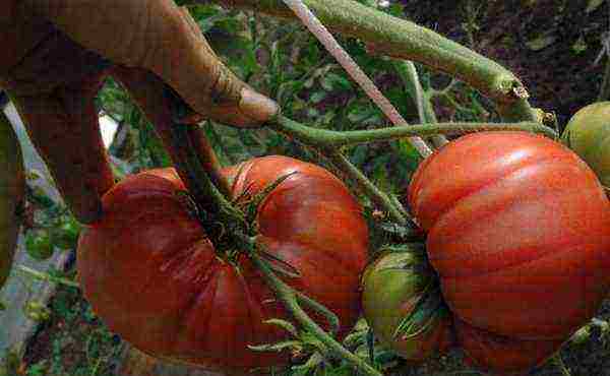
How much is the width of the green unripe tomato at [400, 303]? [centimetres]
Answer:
3.7
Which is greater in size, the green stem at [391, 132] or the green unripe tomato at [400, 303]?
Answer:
green stem
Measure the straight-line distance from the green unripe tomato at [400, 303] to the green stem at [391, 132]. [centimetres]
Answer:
8.2
